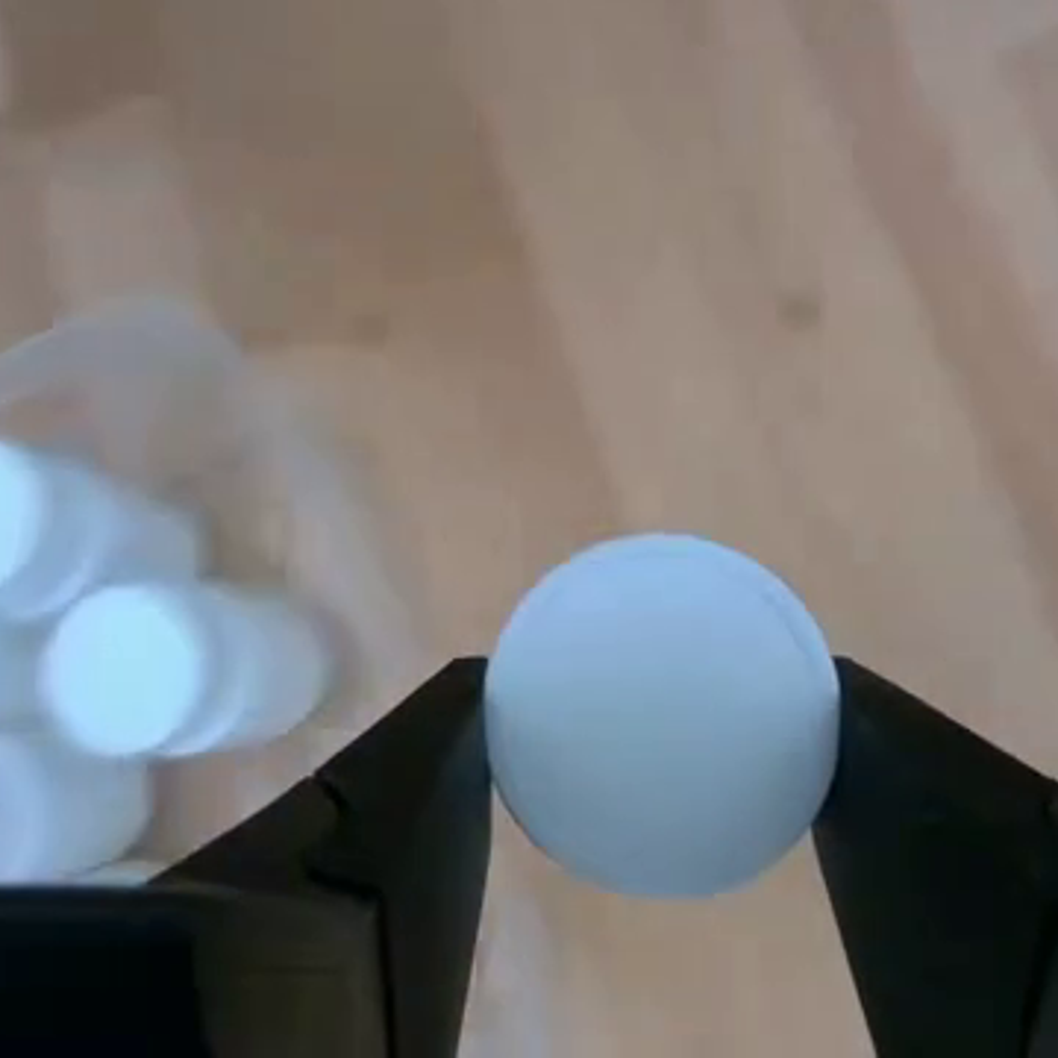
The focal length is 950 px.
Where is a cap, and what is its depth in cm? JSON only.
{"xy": [662, 695], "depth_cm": 9.3}
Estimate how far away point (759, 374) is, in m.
0.264
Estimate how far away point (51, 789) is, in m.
0.229
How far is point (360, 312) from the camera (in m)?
0.283
